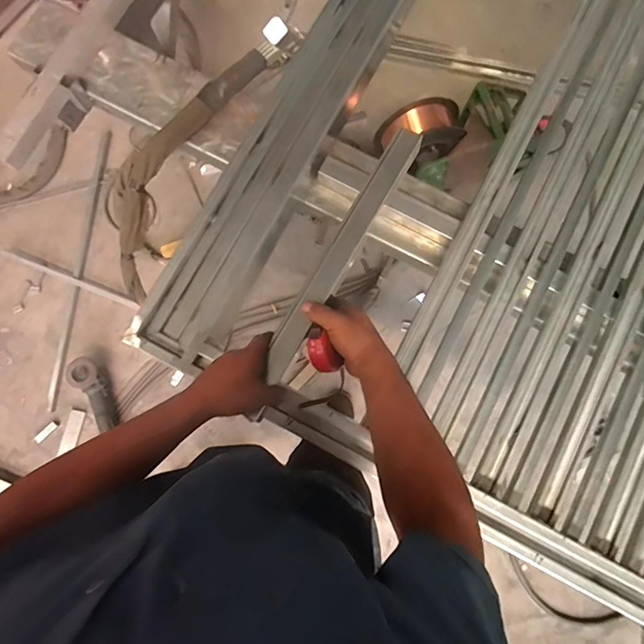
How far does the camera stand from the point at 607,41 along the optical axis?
0.83 meters

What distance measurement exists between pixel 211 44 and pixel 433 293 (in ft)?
5.14

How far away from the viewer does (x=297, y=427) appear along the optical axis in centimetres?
65.6

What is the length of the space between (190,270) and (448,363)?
46.4cm

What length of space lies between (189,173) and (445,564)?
5.335 feet

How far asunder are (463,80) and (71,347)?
1812 millimetres

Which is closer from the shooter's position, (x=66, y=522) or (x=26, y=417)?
(x=66, y=522)

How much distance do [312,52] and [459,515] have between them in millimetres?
805

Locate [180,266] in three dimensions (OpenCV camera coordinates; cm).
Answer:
(-23.8, -9.3, 71.1)

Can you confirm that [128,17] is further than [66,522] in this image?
Yes

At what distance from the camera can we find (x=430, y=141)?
1244 millimetres

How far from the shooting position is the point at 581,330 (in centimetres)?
73.0

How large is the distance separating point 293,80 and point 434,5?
1.53 m

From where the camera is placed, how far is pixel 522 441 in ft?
2.29

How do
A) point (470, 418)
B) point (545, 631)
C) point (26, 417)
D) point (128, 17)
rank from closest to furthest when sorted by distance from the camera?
point (470, 418)
point (128, 17)
point (545, 631)
point (26, 417)

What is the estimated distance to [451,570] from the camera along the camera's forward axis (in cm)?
32.1

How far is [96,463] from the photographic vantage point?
17.84 inches

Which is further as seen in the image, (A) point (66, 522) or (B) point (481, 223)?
(B) point (481, 223)

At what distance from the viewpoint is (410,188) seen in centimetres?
82.5

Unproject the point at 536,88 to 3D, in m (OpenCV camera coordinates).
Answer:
(0.410, -0.446, 0.812)

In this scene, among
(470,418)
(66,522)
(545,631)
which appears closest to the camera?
(66,522)

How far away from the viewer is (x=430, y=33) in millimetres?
1910

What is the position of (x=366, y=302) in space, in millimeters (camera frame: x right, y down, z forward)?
(156, -67, 1481)
